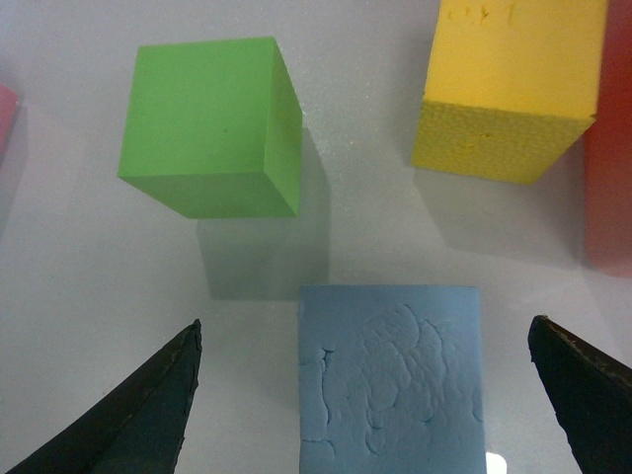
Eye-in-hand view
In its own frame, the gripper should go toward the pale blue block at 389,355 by 1.5 cm to the right and 2.4 cm down.
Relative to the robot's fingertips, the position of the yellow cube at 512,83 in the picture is higher.
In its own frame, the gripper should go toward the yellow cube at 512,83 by 6.3 cm to the right and 4.9 cm up.
